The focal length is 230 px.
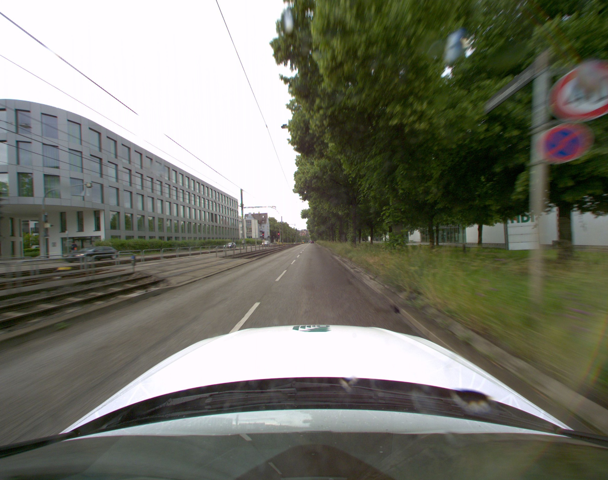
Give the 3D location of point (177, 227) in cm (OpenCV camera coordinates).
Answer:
(-2822, -243, 4894)

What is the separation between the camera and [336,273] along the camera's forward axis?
978 cm

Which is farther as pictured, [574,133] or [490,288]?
[490,288]

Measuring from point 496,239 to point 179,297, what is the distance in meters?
45.7

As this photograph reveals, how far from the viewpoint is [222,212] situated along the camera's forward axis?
73.9 m

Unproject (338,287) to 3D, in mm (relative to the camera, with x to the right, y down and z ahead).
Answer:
(923, 1470, 6980)

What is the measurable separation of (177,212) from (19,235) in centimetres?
2226

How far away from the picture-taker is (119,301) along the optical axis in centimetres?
532

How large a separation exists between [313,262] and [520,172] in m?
10.5

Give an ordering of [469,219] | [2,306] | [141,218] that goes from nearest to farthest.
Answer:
[2,306], [469,219], [141,218]

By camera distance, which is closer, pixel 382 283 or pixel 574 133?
pixel 574 133

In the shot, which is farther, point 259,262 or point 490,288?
point 259,262

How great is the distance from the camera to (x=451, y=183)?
13.2m

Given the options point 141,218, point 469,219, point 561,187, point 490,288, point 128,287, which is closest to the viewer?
point 490,288

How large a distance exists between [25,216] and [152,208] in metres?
15.2

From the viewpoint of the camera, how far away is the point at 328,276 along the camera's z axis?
29.4 feet

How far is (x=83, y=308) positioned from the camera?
15.6 feet

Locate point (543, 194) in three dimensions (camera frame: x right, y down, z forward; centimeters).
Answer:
(854, -159, 825)

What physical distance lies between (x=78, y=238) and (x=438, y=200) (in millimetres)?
43541

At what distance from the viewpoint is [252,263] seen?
51.2 feet

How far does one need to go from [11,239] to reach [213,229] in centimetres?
3661

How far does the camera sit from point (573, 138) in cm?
256

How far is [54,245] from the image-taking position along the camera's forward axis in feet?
104
